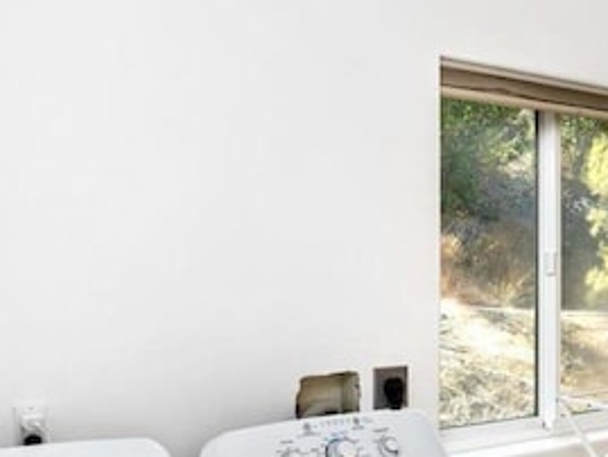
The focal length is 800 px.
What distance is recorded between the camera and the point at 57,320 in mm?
1744

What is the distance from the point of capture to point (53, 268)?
175 cm

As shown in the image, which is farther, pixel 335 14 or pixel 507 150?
pixel 507 150

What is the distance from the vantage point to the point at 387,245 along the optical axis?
7.16ft

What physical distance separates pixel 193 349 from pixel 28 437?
16.0 inches

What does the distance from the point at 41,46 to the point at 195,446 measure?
0.95 m

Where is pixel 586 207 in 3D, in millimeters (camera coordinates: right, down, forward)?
(1002, -75, 2777)

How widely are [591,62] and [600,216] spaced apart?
553mm

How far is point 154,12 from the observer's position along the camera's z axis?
190 cm

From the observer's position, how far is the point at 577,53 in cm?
258

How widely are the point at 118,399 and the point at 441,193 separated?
1167 millimetres

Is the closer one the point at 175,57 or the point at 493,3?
the point at 175,57

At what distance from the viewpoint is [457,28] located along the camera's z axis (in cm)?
234

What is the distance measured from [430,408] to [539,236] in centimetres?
79

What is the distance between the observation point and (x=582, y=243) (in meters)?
2.76

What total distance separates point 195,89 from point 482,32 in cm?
94

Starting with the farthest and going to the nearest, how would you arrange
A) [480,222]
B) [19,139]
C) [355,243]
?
[480,222] → [355,243] → [19,139]

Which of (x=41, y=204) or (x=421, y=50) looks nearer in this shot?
(x=41, y=204)

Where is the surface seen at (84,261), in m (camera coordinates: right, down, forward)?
(-0.47, 0.07, 1.78)

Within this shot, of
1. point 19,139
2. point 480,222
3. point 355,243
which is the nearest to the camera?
point 19,139

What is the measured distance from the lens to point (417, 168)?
7.37 feet

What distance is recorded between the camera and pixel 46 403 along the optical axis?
1.72 metres

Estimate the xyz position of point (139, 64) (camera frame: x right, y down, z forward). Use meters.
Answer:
(-0.37, -0.37, 1.87)
